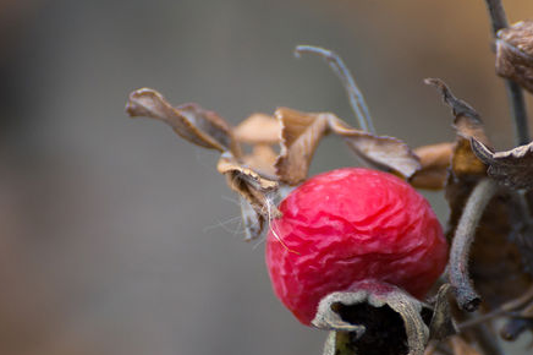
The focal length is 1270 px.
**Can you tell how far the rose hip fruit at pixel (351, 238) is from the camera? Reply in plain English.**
Roughly 96 mm from the viewpoint.

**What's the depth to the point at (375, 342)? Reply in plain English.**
Estimated at 96 mm.

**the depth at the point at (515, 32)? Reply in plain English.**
About 98 mm from the camera.

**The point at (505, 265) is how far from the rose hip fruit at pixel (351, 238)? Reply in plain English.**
I'd say 17 mm.

